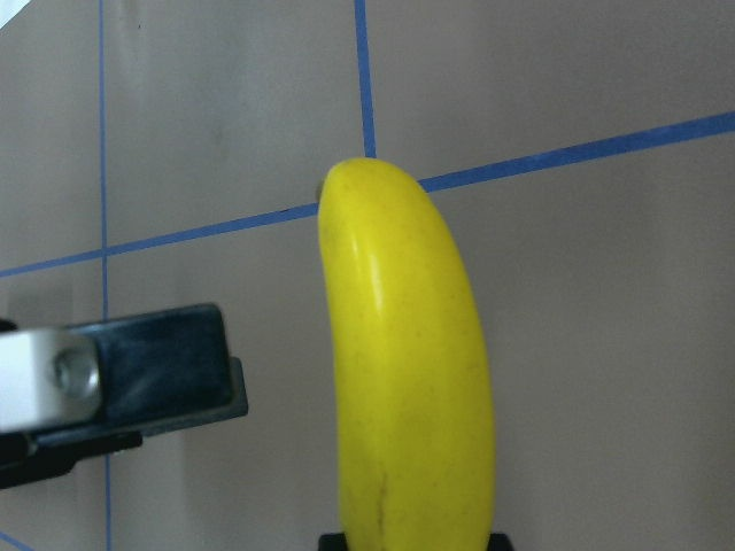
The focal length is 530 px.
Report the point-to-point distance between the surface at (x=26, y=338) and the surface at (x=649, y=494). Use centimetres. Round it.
It comes to 30 cm.
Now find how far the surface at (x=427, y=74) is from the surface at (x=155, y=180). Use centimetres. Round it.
roughly 34 cm
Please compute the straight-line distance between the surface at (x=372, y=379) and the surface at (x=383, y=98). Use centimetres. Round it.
Just about 32 cm.
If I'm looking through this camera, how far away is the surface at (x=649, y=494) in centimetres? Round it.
It's 28 cm away.
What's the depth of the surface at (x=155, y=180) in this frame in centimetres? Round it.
Maybe 57 cm.
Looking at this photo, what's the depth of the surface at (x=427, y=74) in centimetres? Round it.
That's 37 cm.
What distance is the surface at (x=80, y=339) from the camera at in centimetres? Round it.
Maybe 10 cm.
